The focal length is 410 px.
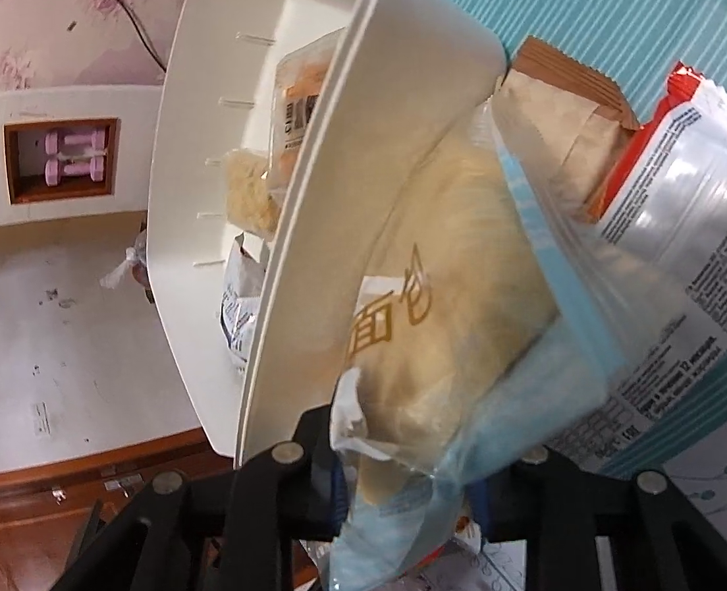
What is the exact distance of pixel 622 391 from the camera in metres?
0.089

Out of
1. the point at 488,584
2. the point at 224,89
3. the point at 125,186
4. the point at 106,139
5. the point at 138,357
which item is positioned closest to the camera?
the point at 488,584

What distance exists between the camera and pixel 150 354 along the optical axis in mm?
2071

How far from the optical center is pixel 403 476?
0.286 feet

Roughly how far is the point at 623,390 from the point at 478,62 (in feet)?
0.388

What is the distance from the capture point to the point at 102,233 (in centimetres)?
239.2

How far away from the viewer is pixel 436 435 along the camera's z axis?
0.275ft

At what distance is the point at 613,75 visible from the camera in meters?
0.107

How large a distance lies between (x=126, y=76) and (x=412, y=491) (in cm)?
136.5

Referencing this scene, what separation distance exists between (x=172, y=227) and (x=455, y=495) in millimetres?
371

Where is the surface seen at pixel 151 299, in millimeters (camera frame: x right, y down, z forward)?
(-616, 19, 1057)

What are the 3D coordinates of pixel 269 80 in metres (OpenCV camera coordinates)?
(-0.082, -0.175, 0.293)

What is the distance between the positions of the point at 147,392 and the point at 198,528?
2.222 m

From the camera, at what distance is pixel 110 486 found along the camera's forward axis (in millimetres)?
1590

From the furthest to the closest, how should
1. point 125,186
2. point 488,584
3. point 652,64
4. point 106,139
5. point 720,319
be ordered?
point 125,186, point 106,139, point 488,584, point 652,64, point 720,319

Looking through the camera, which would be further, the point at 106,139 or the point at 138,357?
the point at 138,357

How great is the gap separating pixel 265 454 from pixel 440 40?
0.126 m

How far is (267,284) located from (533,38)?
0.445 ft

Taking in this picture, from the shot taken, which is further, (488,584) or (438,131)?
(488,584)

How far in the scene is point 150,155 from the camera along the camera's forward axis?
113.3cm

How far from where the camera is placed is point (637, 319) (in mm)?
76

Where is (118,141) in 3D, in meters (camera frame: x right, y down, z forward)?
(-0.783, -0.462, 1.032)

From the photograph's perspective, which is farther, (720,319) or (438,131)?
(438,131)
